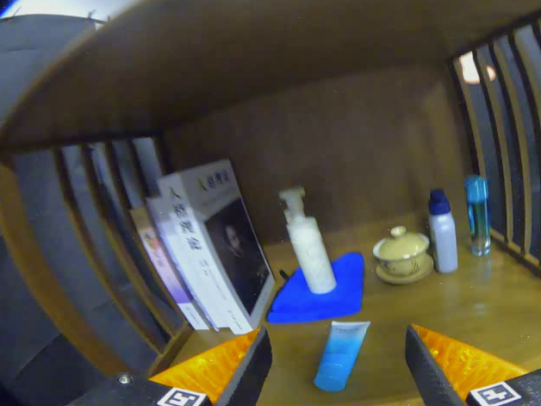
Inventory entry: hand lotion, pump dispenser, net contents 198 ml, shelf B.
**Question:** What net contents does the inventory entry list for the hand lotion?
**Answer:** 198 ml

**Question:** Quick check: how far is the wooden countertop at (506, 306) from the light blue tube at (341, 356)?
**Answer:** 20.9 centimeters.

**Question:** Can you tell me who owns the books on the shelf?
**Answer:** I can't tell who owns them from this photo.

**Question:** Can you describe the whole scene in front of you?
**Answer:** I see a wooden shelf with slatted sides, holding some upright books on the left and several toiletry-like containers. There is also a blue cloth and a lidded cup on a saucer. My two gripper fingers, with orange parts, reach in from the bottom of the view.

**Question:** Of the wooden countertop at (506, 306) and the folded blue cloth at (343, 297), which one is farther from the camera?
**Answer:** The folded blue cloth.

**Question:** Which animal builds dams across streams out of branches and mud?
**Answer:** The beaver

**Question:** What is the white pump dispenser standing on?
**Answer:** A blue cloth

